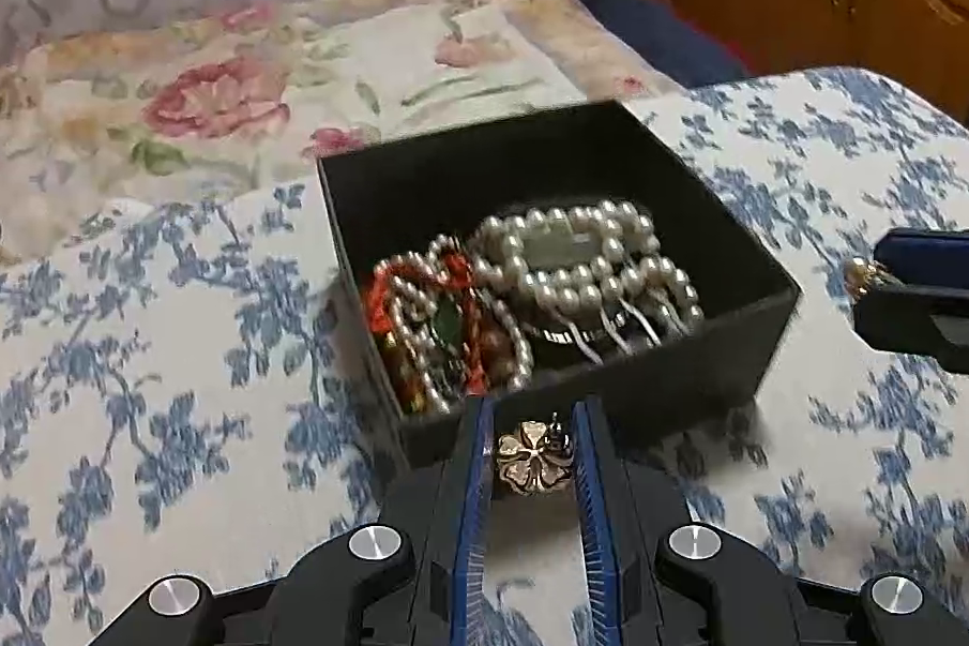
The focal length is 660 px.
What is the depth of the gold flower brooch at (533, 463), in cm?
13.6
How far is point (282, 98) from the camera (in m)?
0.970
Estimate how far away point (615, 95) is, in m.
0.969
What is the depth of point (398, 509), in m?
0.091
